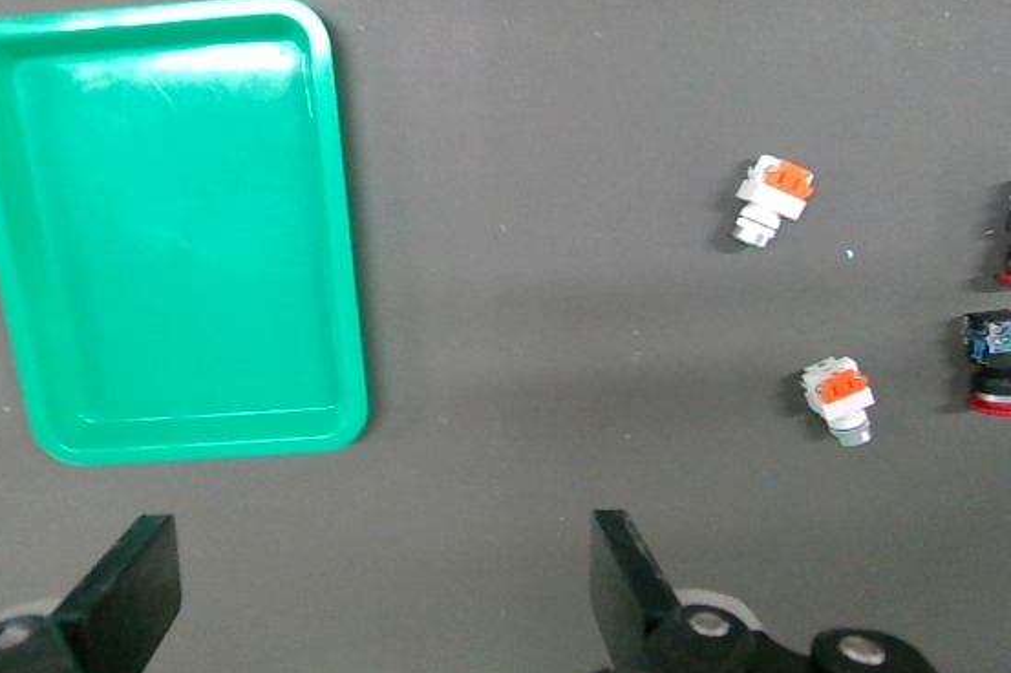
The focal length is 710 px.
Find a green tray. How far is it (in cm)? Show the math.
Position in the image: (156, 145)
Edge pixels: (137, 7), (183, 457)
Size in pixels = √((183 - 137)² + (457 - 7)²) = 452 px
Real size ≈ 33.1 cm
Depth = focal length × real size / size in pixels = 710 × 33.1 / 452 = 52.0 cm
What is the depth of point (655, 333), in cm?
54.9
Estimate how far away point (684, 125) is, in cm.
51.3
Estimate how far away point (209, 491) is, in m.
0.586
